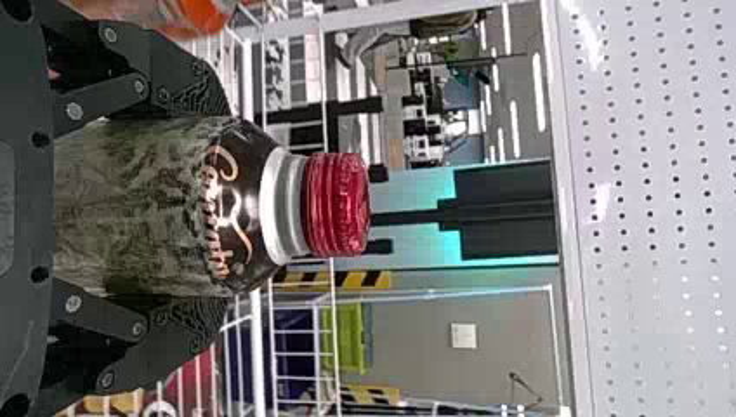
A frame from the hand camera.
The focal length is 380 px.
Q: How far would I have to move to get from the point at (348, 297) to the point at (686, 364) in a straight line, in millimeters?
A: Somewhere around 1808 millimeters.
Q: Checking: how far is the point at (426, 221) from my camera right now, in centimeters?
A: Maybe 130.3 centimeters.
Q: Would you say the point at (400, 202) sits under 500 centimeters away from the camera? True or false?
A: true
